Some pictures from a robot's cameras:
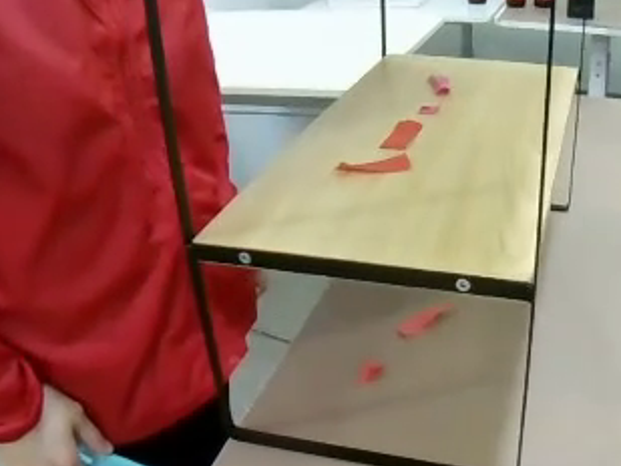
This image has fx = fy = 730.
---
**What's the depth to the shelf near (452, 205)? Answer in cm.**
~44.0 centimeters.

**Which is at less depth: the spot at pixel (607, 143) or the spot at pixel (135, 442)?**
The spot at pixel (135, 442).

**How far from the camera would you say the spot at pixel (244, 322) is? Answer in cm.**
~84.6 centimeters.

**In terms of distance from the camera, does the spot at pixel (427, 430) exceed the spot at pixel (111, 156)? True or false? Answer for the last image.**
False.

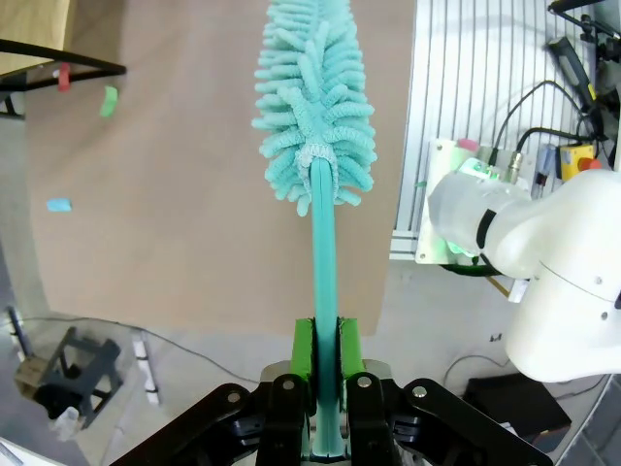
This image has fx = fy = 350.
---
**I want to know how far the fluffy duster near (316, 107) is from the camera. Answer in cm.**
~15.8 centimeters.

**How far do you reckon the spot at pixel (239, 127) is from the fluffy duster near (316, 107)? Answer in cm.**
~31.8 centimeters.

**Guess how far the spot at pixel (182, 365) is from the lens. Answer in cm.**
~161.2 centimeters.

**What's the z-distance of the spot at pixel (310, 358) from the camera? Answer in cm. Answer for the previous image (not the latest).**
~58.4 centimeters.

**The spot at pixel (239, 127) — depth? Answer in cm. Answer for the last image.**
~44.5 centimeters.

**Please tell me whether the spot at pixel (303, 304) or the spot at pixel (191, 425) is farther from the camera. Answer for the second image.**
The spot at pixel (303, 304).

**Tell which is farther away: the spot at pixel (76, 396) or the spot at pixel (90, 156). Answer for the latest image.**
The spot at pixel (76, 396).

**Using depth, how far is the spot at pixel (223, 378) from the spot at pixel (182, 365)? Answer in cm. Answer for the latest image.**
~21.7 centimeters.

